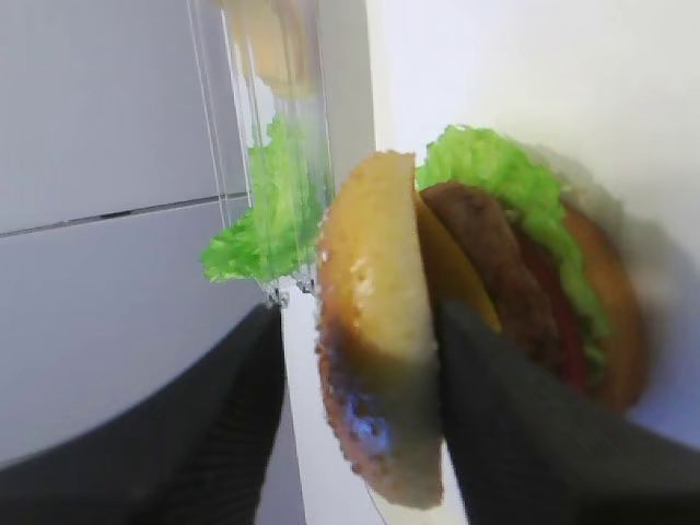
1. Determine whether pixel (658, 351) is positioned at a distance of less than 8 cm from the camera. (yes/no)
no
2. i need the depth for pixel (224, 469)
Give it in centimetres. Number only.
7.6
3. I want to know how far pixel (171, 459) is from the camera. Give it in centimetres. Number only.
6.0
4. How much farther off is pixel (630, 159) than pixel (471, 463)? Give it in centimetres. Number only.
6.3
5. checking depth order, pixel (540, 119) or pixel (360, 438) nearer the camera?
pixel (360, 438)
6. Roughly how far is pixel (360, 438) from pixel (658, 351) in the actual scene? Give it in centimetres. Number only.
9.6
7. Work out how far pixel (171, 459) is from pixel (630, 159). Give it in centimetres. Number only.
14.3
